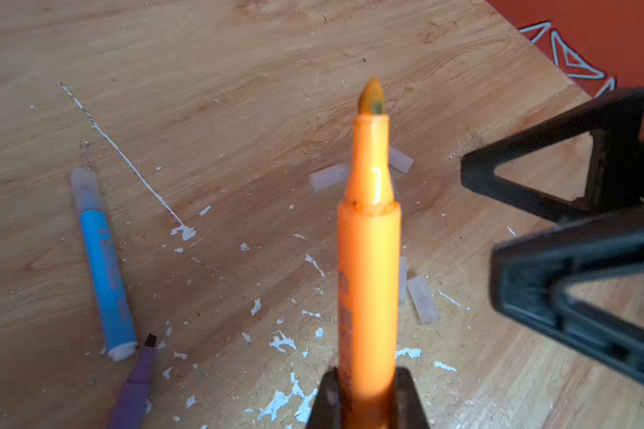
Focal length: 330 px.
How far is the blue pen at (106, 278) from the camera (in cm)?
22.8
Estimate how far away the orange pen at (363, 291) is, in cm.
7.8
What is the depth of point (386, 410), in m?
0.081
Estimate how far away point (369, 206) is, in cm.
7.2
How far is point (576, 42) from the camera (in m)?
0.544
